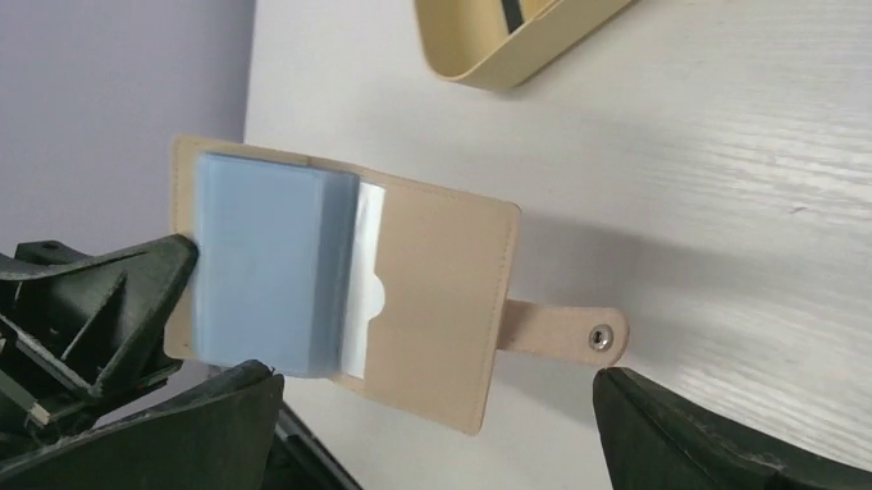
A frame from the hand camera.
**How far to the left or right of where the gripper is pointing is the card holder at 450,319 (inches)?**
right by 0.2 inches

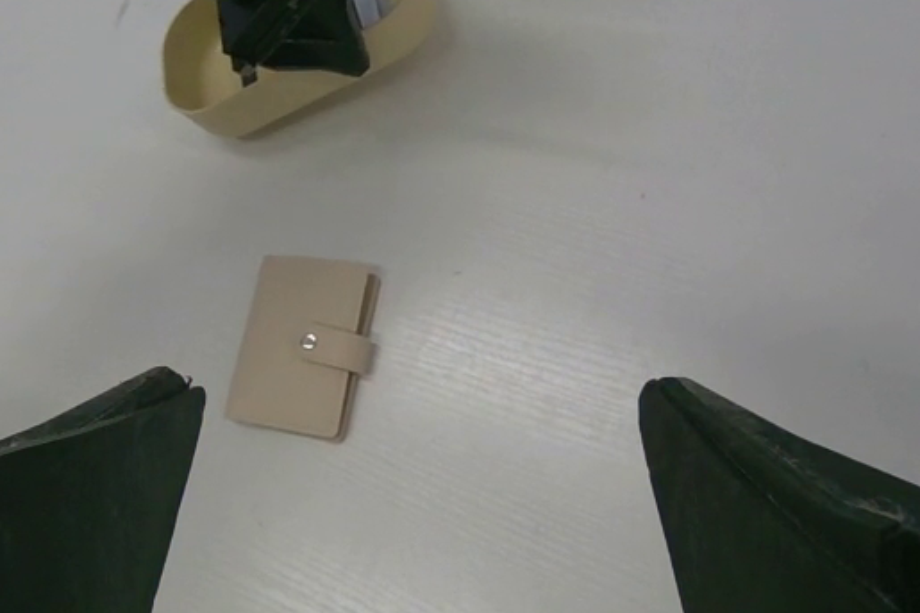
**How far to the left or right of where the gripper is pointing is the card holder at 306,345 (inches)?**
left by 2.9 inches

